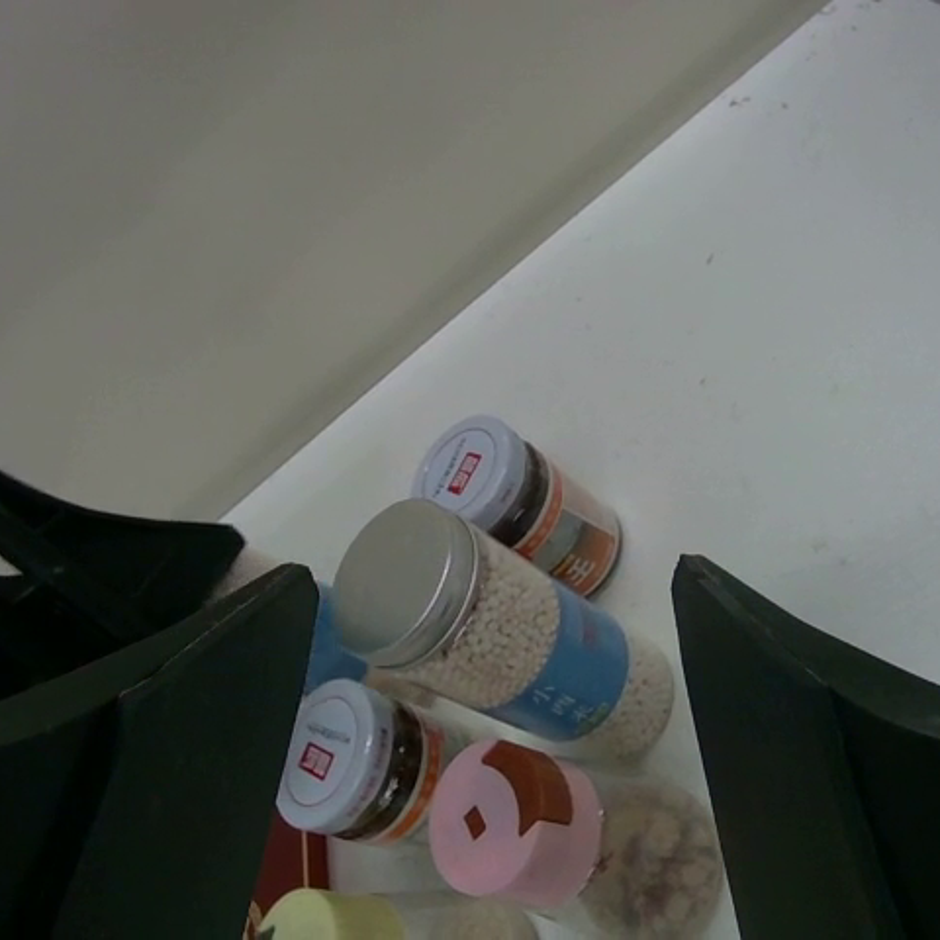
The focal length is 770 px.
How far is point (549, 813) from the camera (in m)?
0.23
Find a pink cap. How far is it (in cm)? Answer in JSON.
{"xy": [517, 813], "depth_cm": 23.3}
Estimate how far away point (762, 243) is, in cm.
43.7
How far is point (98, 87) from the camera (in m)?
0.47
